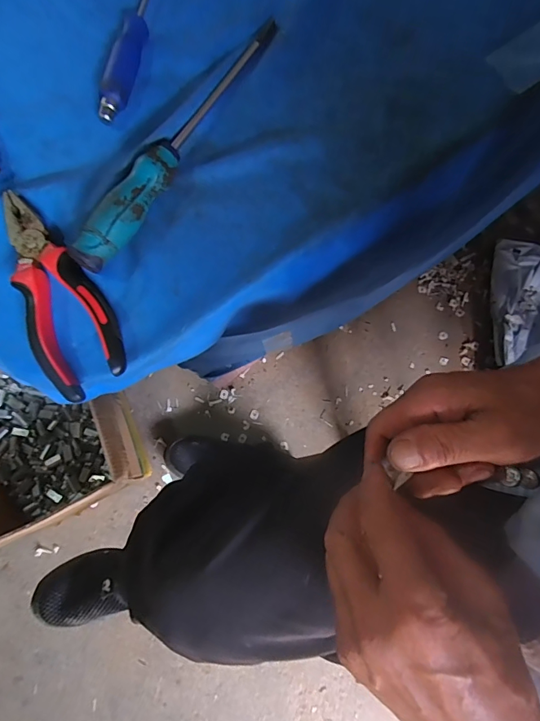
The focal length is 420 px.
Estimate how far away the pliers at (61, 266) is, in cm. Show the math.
Edges: (2, 193), (122, 372)
True span across the view ≈ 15.3 cm
Apparent span = √((122 − 2)² + (372 − 193)²) = 216 px
Distance from the camera = focal length × true span / apparent span = 420 × 15.3 / 216 = 29.8 cm
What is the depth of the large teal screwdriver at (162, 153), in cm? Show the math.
Edges: (274, 22), (80, 266)
True span across the view ≈ 23.1 cm
Apparent span = √((274 − 80)² + (266 − 22)²) = 312 px
Distance from the camera = focal length × true span / apparent span = 420 × 23.1 / 312 = 31.1 cm
